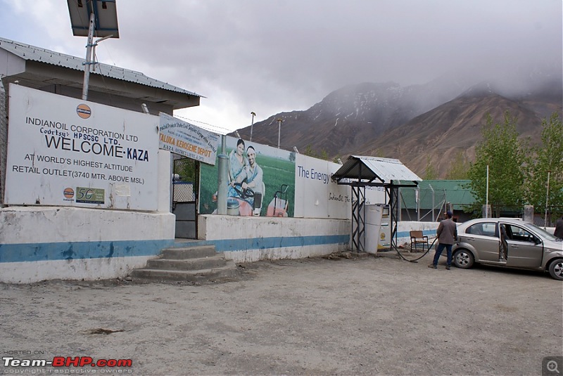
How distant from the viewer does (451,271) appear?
13117 millimetres

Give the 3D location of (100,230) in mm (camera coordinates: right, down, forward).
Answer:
(-3390, 806, 8789)

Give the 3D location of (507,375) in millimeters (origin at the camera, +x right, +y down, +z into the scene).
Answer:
(2370, 1968, 4902)

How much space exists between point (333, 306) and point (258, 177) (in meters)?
6.41

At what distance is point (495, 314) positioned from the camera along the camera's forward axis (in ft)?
25.6

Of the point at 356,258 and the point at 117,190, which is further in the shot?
the point at 356,258

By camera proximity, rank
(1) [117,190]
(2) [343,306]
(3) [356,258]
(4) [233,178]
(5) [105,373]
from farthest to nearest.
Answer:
(3) [356,258] > (4) [233,178] > (1) [117,190] > (2) [343,306] > (5) [105,373]

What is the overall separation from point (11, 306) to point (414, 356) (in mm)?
5310

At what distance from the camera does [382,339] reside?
597 centimetres

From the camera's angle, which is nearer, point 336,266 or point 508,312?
point 508,312

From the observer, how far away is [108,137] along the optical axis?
9.31 m

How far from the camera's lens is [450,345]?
588 centimetres

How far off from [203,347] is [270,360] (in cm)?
82

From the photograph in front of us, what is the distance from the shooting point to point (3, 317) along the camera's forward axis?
5.82 metres

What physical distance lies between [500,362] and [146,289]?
5.69 m

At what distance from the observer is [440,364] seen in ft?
16.8

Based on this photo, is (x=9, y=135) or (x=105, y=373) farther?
(x=9, y=135)

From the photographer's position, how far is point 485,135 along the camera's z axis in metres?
33.2

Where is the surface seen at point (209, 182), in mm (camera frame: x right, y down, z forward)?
(-1819, -142, 11805)

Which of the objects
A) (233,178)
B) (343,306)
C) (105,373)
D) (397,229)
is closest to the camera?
(105,373)

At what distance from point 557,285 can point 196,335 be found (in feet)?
31.0

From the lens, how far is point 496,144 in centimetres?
3084

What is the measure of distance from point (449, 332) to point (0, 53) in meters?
16.1
